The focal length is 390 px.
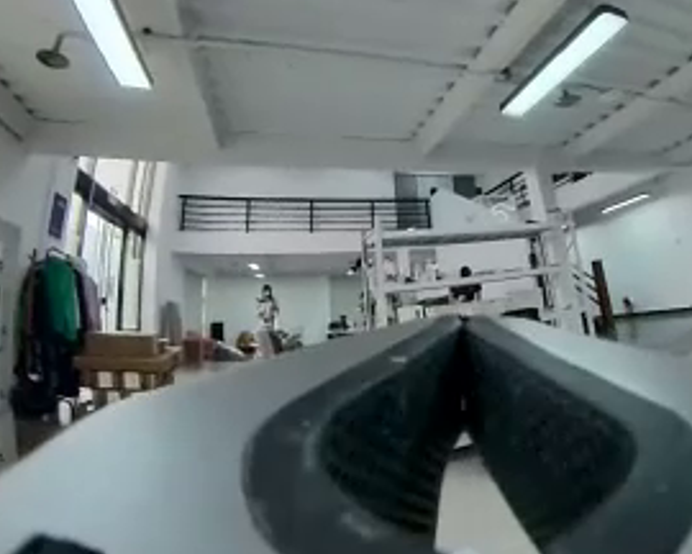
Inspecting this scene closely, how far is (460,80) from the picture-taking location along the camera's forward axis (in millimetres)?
2551

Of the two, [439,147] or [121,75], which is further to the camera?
[439,147]

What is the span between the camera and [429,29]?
2.006 m

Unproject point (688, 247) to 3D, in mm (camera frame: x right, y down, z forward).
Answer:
(4761, -39, 4276)

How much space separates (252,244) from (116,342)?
2.585 metres

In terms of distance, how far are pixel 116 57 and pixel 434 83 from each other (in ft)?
7.064

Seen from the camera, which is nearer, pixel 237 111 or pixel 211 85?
pixel 211 85

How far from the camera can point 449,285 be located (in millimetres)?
3180

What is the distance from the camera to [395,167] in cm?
377.6

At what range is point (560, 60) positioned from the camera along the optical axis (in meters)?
1.765

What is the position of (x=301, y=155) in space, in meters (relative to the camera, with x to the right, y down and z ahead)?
(-0.458, -1.125, 3.649)

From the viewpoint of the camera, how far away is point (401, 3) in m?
1.786

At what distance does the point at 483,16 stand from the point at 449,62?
1.755ft

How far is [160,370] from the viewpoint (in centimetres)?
384.0

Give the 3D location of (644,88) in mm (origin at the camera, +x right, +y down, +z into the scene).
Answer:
(2755, -1590, 2588)

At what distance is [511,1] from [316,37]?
1.245 m

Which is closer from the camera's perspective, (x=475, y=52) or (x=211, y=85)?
(x=475, y=52)

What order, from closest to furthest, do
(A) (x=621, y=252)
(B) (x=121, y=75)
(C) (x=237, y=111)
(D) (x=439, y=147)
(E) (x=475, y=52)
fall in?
(B) (x=121, y=75) < (E) (x=475, y=52) < (C) (x=237, y=111) < (D) (x=439, y=147) < (A) (x=621, y=252)

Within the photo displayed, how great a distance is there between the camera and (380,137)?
370.5cm

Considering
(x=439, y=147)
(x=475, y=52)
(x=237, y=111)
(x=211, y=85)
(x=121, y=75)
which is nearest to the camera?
(x=121, y=75)

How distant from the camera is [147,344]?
3.894 meters

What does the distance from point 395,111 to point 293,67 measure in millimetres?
1062

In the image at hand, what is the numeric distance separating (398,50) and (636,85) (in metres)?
2.365
